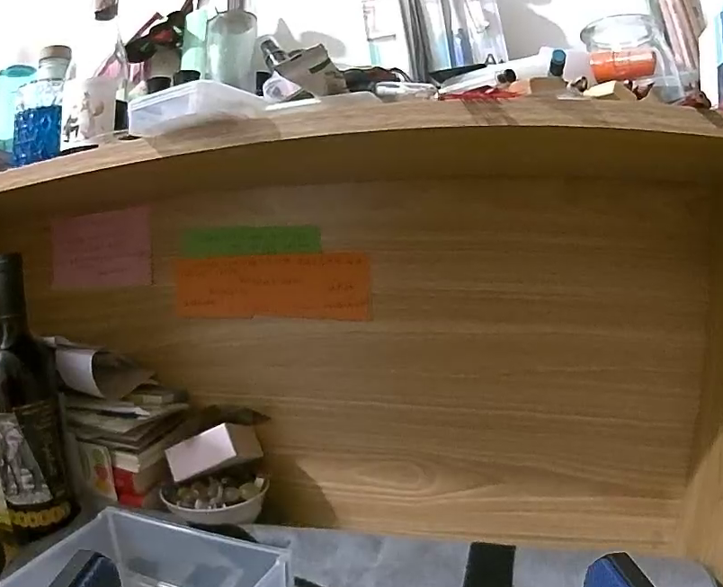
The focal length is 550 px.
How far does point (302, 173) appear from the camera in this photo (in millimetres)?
444

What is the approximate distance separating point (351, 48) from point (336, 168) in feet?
0.57

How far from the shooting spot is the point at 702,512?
39.7cm

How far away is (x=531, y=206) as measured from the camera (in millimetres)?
479

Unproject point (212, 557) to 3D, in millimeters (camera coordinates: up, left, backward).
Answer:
(-182, 105, -346)

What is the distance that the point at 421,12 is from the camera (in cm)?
44.7

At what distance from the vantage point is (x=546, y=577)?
39.4 centimetres

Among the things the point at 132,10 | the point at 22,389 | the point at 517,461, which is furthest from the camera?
the point at 132,10

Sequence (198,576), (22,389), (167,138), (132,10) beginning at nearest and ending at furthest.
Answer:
1. (167,138)
2. (198,576)
3. (22,389)
4. (132,10)

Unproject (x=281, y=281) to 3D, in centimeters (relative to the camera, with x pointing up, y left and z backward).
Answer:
(1.2, 7.8, -54.2)

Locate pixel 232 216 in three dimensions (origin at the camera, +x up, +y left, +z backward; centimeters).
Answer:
(8.0, 12.8, -54.7)

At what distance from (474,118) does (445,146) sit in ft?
0.20

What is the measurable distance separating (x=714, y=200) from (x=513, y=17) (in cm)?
25.2

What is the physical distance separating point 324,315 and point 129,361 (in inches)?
9.38

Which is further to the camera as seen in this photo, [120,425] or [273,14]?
[273,14]

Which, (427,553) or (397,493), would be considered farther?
(397,493)

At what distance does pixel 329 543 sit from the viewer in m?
0.47

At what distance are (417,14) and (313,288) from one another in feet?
0.91

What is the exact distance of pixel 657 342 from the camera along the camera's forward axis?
1.502ft

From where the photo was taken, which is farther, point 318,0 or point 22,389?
point 318,0

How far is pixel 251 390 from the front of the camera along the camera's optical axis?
1.836ft

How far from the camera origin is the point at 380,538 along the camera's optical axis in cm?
47.8

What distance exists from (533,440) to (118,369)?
0.44 metres
